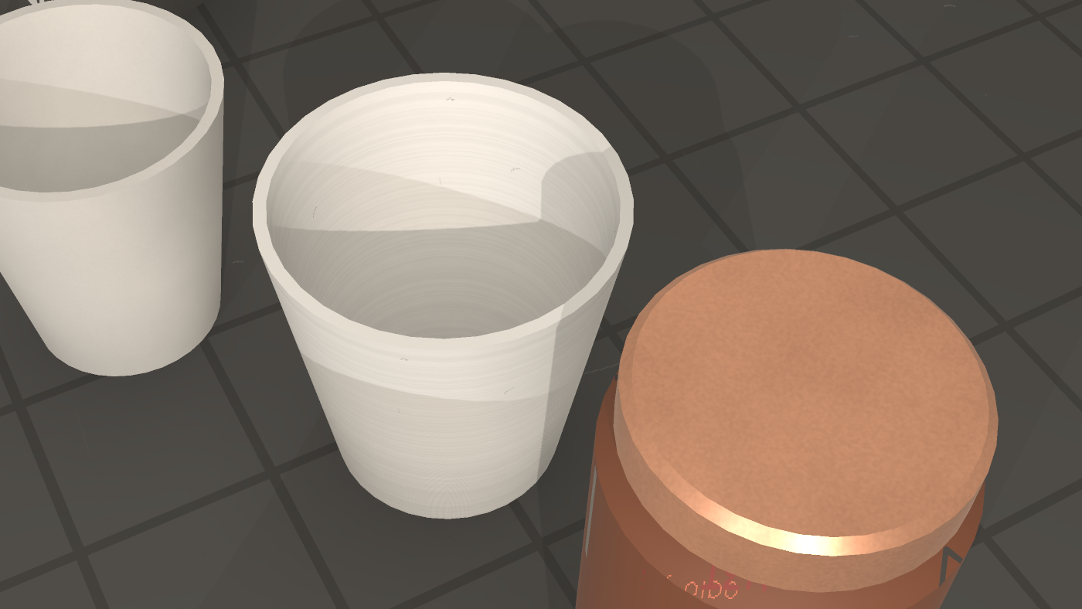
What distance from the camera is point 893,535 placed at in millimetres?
221

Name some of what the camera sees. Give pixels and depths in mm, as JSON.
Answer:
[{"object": "cup", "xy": [93, 127], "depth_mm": 402}]

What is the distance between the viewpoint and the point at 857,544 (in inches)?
8.68

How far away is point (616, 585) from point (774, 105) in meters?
0.26

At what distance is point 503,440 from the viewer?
34.6 centimetres

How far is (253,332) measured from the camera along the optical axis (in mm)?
413

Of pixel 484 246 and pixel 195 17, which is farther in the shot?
pixel 195 17

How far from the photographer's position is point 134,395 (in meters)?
0.40

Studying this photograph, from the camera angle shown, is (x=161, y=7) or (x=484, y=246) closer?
(x=484, y=246)

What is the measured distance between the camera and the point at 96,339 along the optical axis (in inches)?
15.17

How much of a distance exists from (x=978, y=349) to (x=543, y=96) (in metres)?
0.15

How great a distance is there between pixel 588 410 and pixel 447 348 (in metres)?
0.10

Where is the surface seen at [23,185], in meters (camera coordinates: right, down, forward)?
(-0.138, -0.032, 0.398)

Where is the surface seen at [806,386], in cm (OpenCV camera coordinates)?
(4.2, 1.3, 23.7)

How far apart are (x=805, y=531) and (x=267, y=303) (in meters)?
0.23

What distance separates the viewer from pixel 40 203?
334 millimetres

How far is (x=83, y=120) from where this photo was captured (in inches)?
15.75

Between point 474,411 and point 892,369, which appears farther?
point 474,411
